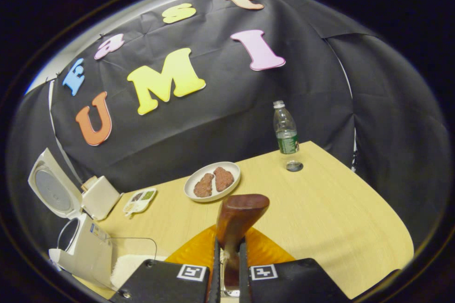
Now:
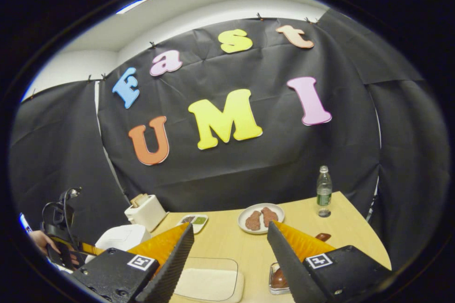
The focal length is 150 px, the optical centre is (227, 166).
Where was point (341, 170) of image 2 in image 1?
[308, 118]
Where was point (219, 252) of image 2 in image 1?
[164, 230]
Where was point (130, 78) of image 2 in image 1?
[77, 67]
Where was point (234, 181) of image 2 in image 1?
[181, 144]
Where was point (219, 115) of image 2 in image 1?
[157, 76]
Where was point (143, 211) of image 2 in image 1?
[92, 195]
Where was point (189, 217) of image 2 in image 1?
[139, 194]
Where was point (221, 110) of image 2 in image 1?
[160, 71]
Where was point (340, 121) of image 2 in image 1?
[298, 69]
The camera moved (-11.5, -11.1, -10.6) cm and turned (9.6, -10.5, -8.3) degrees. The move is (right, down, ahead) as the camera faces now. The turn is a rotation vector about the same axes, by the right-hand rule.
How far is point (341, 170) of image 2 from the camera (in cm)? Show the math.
In image 1: (308, 118)
Lens distortion: too large to triangulate
Depth: about 65.3 cm
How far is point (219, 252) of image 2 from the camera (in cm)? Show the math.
In image 1: (164, 230)
Lens distortion: too large to triangulate
Depth: about 45.6 cm
